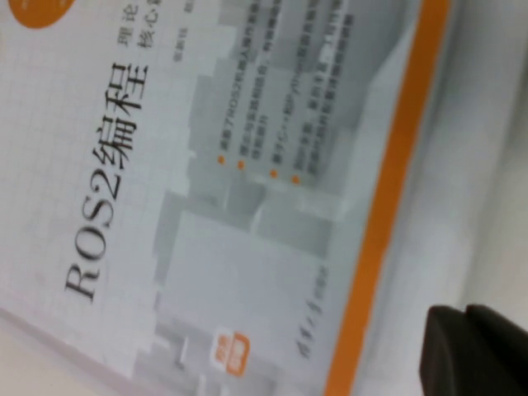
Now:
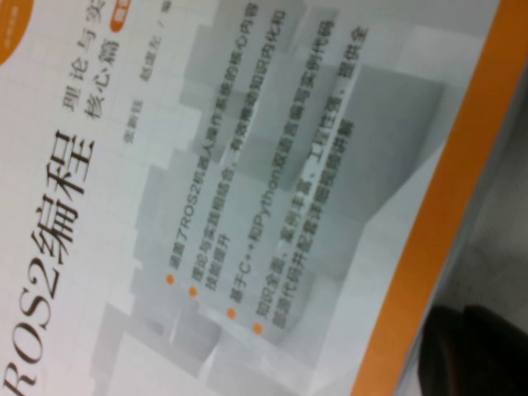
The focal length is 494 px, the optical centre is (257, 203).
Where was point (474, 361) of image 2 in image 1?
on the gripper
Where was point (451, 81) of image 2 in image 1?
out of view
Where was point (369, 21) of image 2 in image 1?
out of view
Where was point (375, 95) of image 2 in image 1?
out of view
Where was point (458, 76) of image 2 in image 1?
out of view
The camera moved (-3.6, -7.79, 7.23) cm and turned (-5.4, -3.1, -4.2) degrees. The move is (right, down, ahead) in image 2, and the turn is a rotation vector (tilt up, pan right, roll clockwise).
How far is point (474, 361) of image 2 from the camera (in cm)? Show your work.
Match in image 1: it moves with the camera, so can't triangulate
Depth by eye ≈ 8.8 cm
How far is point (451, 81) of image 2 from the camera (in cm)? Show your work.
Match in image 1: out of view, so can't triangulate
Depth by eye ≈ 10.2 cm
